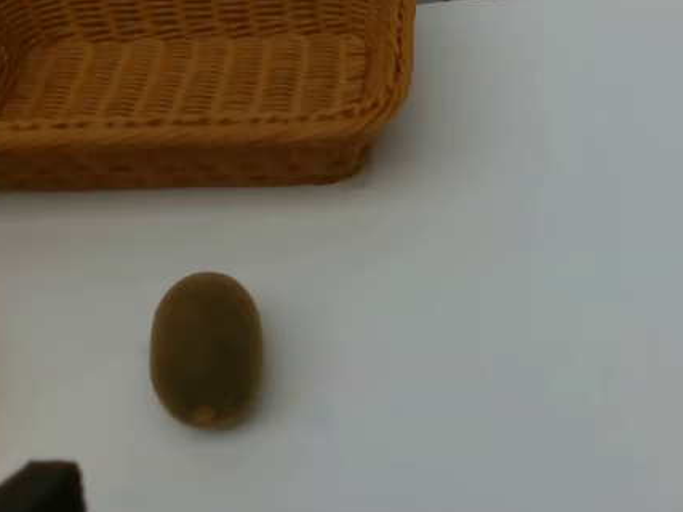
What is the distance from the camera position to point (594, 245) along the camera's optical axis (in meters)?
0.493

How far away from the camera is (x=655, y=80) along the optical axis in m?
0.583

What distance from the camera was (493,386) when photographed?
0.439 metres

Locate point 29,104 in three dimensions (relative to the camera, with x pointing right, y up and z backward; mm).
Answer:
(-195, 95, -620)

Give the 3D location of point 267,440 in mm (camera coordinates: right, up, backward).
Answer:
(-33, -83, -433)

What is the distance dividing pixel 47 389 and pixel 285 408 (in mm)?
117

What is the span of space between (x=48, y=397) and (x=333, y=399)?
0.447 feet

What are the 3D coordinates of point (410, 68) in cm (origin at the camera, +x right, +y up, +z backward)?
(3.6, 9.8, -50.2)

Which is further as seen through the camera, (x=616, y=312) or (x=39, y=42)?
(x=39, y=42)

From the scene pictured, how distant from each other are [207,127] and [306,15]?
0.184 metres

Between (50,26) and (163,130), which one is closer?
(163,130)

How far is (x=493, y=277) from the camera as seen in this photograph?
1.594 ft

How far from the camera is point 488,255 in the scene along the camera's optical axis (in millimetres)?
496

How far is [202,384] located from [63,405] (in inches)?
3.44

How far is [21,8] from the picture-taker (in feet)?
2.129

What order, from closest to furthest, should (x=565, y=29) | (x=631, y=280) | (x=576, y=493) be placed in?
(x=576, y=493) → (x=631, y=280) → (x=565, y=29)

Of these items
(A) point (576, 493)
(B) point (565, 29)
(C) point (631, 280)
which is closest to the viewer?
(A) point (576, 493)

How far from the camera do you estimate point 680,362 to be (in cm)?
43.7

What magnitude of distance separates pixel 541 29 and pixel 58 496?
22.35 inches

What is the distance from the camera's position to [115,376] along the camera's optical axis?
18.53 inches

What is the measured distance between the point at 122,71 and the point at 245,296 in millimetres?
251

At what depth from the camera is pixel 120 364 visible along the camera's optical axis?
18.73 inches
